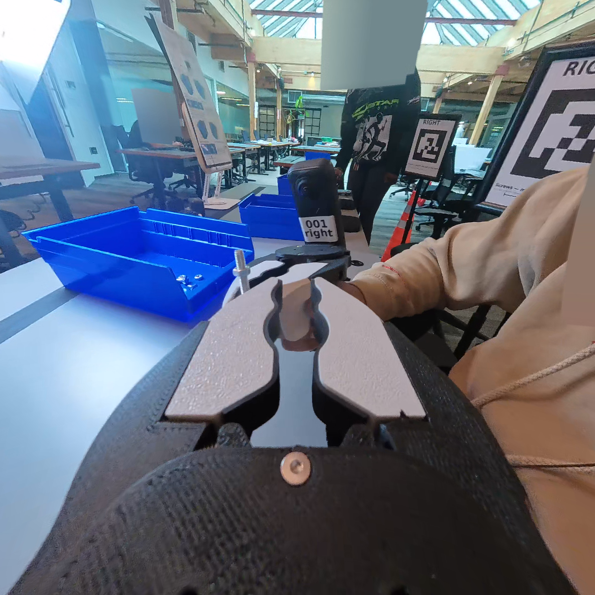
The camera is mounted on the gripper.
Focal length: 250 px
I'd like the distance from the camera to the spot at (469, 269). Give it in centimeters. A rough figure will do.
That's 35 cm.
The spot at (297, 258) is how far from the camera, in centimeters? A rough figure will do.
The depth is 24 cm.
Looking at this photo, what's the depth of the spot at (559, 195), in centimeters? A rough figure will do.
Depth: 27 cm.
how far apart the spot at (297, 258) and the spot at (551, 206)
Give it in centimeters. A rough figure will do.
roughly 29 cm
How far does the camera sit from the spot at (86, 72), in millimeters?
Depth: 4429 mm.
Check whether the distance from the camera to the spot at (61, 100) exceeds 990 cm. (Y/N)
N
